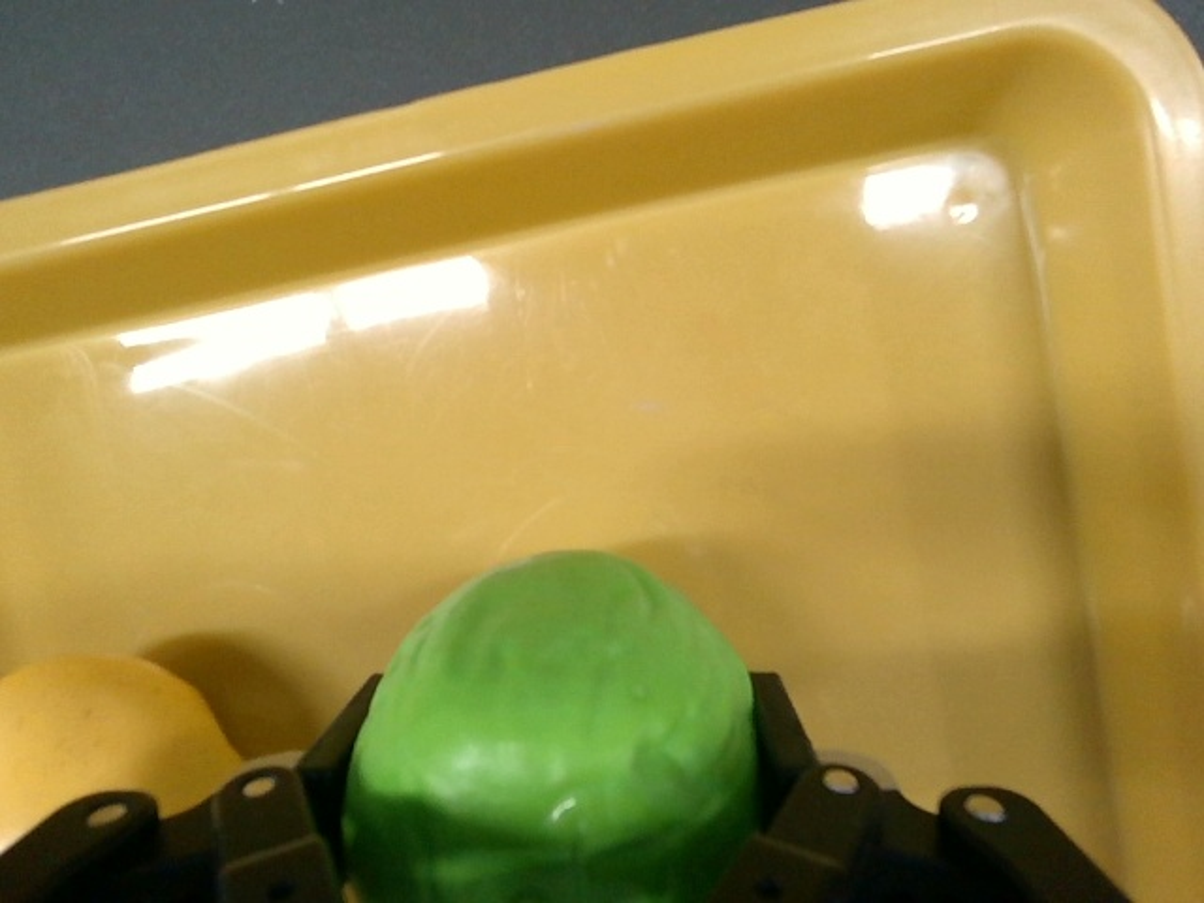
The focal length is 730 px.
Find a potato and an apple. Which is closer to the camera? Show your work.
Potato: pixel (95, 744), depth ≈ 14.3 cm
Apple: pixel (555, 723), depth ≈ 10.7 cm
Depths: 10.7 < 14.3
Closer: apple
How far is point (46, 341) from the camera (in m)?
0.18
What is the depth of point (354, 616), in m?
0.18
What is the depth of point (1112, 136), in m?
0.15
